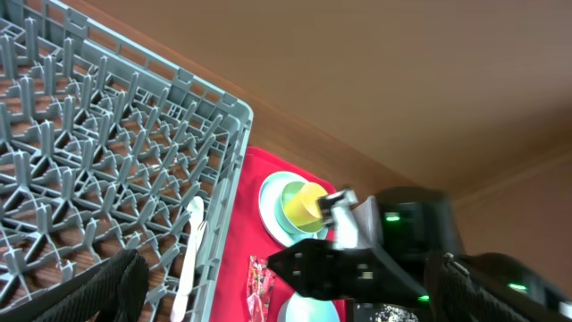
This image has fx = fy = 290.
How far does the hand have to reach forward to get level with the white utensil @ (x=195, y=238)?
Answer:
About 29.0 centimetres
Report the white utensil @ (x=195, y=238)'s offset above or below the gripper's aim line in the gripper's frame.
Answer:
Down: 24.1 centimetres
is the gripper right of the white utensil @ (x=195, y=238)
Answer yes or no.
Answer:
Yes
